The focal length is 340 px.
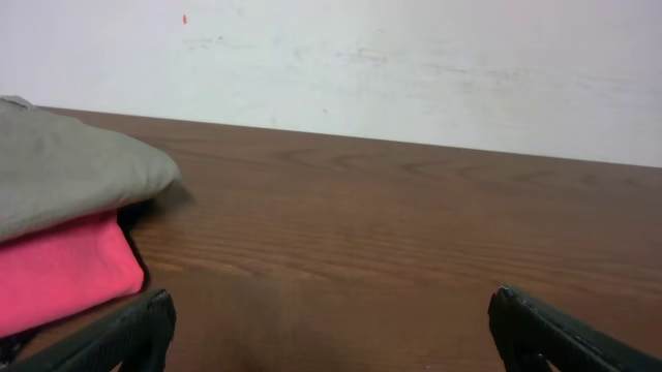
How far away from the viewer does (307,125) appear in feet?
1.98

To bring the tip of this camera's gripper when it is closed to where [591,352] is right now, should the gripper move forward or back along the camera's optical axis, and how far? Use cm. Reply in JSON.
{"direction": "back", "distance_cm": 3.3}

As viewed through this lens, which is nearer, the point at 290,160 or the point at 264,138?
the point at 290,160

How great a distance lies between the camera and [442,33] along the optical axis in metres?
0.53

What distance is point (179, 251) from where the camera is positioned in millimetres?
328

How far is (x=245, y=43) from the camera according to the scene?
528mm

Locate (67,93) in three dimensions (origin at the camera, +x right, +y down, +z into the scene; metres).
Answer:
(-0.447, -0.158, 0.560)

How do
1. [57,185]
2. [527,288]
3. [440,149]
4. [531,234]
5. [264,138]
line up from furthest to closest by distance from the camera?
[440,149], [264,138], [531,234], [527,288], [57,185]

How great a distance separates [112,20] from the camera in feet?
1.66

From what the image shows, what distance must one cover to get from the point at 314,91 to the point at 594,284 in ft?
1.52

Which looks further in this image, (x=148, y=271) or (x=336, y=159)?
(x=336, y=159)

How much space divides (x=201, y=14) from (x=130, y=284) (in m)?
0.41

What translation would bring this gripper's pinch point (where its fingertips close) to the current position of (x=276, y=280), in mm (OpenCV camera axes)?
(-52, 53, 217)

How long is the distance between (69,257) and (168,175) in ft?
0.34

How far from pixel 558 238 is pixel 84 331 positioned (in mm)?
492

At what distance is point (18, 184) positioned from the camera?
244mm

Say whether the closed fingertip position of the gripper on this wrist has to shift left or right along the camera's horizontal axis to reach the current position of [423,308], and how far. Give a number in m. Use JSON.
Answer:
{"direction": "right", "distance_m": 0.083}

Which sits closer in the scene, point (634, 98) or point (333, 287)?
point (333, 287)

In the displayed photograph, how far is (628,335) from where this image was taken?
0.31 meters

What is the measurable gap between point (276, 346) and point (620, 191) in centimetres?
61.6

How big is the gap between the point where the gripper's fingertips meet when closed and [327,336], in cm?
19.5

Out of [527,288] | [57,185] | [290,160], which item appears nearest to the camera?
[57,185]

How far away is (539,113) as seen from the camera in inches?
23.83

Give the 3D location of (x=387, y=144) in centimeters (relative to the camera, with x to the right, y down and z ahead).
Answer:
(9.7, -7.7, 60.6)

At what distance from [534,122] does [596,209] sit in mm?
192

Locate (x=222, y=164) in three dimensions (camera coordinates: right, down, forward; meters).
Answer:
(-0.157, -0.032, 0.478)

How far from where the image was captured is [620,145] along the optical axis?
25.41 inches
